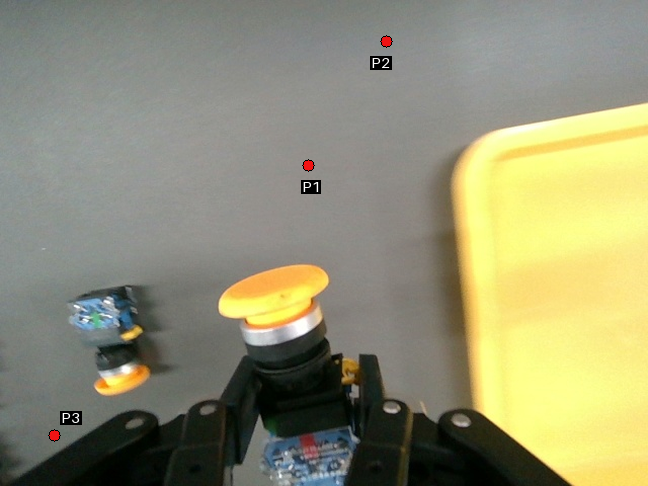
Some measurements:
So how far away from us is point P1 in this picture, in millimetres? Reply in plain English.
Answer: Relative to the camera, point P1 sits at a depth of 296 mm.
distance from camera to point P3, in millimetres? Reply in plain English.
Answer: Point P3 sits 353 mm from the camera.
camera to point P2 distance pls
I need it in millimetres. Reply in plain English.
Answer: From the viewpoint of this photo, point P2 is 275 mm away.
